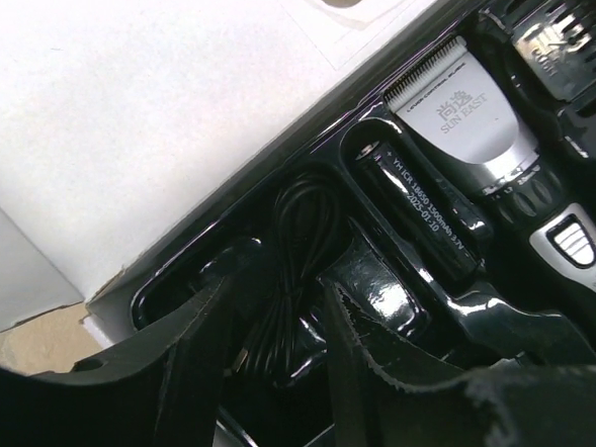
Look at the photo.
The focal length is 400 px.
As for point (33, 406) and point (337, 64), the farther away is point (337, 64).
In camera coordinates, point (573, 164) has a depth of 6.1 inches.
From where the picture was taken, point (328, 141) is about 6.1 inches away.
Looking through the camera, point (507, 121) is about 6.1 inches away.
Of point (292, 50) and point (450, 264), the one nearer the lens is point (292, 50).
The distance from point (573, 164) to point (328, 141) is 3.9 inches.
As the crow flies, point (337, 64) to point (33, 406) is 5.2 inches.
